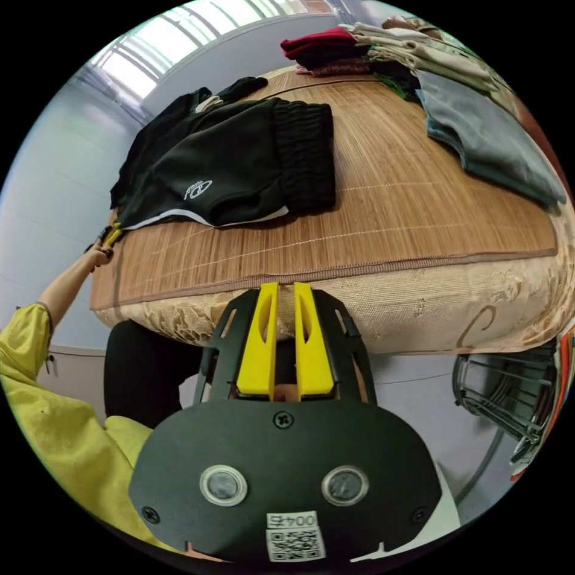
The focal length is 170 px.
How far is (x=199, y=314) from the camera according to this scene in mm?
199

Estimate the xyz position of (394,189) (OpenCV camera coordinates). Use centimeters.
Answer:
(11.6, -10.7, 14.2)

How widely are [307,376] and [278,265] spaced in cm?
12.5

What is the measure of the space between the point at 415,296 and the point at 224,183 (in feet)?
0.873

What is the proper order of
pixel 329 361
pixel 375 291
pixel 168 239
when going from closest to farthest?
1. pixel 329 361
2. pixel 375 291
3. pixel 168 239

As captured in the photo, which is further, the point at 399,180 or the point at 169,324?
the point at 169,324

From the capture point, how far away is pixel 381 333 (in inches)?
5.22

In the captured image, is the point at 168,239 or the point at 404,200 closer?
the point at 404,200

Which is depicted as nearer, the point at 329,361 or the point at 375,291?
the point at 329,361

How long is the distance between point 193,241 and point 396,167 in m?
0.303

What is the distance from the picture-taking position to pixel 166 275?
0.809 feet

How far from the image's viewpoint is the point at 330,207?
0.539 feet

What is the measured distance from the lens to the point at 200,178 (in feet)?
0.748

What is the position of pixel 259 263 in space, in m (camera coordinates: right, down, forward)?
(-0.031, -0.026, 0.181)

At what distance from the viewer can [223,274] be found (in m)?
0.198

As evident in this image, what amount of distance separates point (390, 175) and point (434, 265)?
4.56 inches

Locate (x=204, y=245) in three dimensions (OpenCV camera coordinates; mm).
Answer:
(-122, -62, 225)

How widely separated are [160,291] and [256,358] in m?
0.274

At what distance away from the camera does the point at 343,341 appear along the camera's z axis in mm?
76

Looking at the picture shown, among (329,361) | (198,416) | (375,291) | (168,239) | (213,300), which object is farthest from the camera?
(168,239)

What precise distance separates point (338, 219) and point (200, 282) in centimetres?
18.9

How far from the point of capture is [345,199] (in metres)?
0.161

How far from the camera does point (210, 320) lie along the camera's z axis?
193mm
